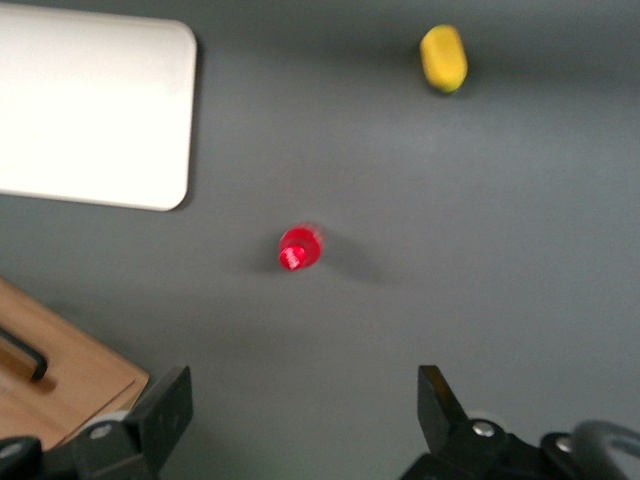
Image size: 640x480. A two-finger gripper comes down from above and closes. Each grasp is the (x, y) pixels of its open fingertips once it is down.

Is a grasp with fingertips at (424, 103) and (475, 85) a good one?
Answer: No

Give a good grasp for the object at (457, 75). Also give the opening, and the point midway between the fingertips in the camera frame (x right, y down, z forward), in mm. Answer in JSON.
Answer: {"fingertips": [[415, 74], [466, 55]], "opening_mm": 74, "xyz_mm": [162, -245, 535]}

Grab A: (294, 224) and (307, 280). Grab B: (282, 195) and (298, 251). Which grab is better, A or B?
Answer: A

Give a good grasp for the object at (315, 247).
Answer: [[265, 253], [328, 250]]

